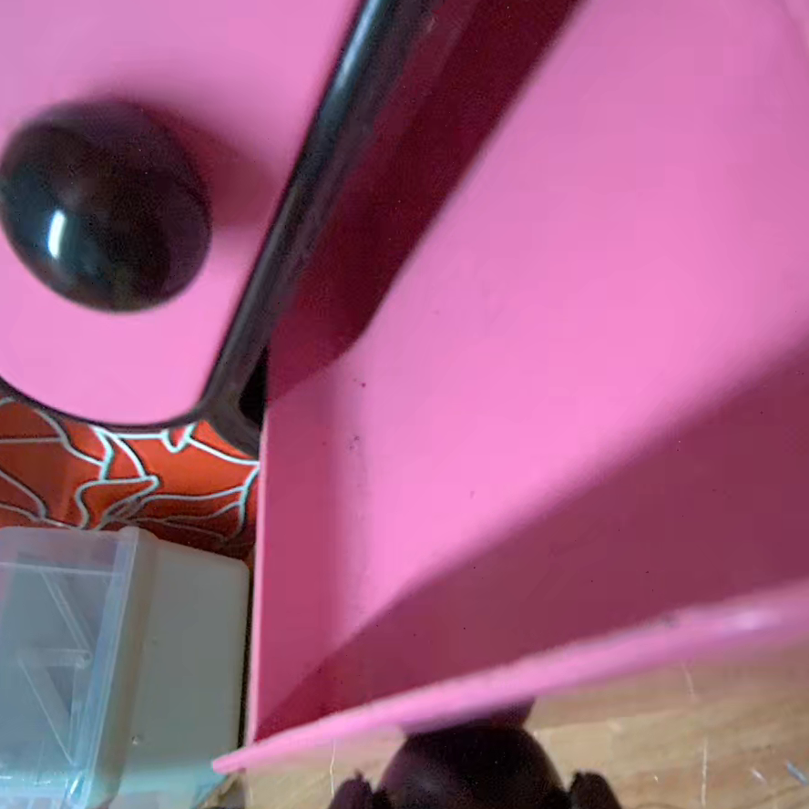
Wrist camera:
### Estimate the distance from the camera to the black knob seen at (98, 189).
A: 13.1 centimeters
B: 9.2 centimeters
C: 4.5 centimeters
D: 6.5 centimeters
B

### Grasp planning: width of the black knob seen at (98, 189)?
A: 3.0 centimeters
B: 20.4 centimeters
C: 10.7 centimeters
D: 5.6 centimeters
A

